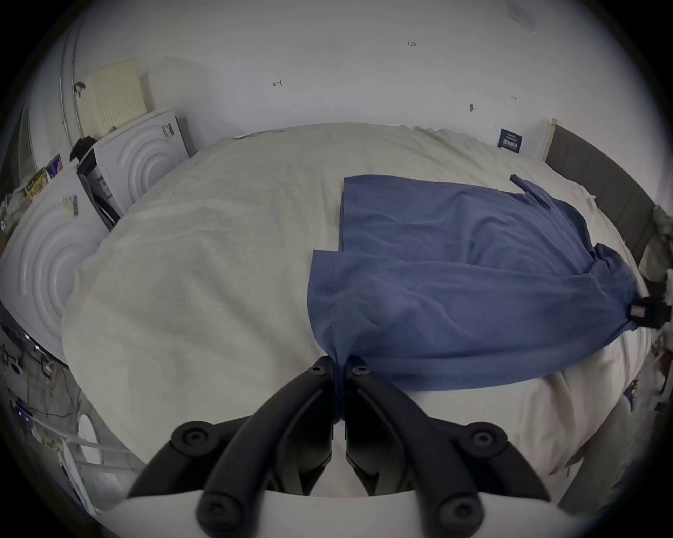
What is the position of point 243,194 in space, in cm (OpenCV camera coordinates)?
(-17.4, -14.0, 33.2)

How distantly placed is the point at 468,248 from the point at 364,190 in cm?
17.4

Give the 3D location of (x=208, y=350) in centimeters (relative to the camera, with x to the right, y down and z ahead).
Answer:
(-12.8, 8.0, 16.2)

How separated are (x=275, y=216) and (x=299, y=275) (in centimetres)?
11.9

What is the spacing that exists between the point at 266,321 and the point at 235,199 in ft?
0.849

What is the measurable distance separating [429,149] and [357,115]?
1.753 ft

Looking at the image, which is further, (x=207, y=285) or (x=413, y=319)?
(x=207, y=285)

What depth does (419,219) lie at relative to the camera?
0.796 ft

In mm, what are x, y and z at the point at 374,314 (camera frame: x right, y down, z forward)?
(29, 35, 150)

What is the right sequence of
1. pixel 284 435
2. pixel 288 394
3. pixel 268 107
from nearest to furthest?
pixel 284 435 → pixel 288 394 → pixel 268 107

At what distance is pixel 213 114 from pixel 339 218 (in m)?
1.187

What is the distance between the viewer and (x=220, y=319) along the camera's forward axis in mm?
182

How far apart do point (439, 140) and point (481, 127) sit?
52.3 centimetres

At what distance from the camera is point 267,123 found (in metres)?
0.834

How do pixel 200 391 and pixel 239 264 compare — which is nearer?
pixel 200 391

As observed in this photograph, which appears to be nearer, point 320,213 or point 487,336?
point 487,336

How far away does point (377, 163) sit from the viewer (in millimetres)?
395

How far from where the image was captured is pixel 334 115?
2.610 ft

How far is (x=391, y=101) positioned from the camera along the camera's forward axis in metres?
0.708

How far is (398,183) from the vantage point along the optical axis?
0.302m

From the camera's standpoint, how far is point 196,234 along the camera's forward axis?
27.4 cm

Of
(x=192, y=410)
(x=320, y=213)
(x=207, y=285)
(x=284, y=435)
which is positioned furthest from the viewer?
(x=320, y=213)

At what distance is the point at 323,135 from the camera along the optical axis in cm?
59.2
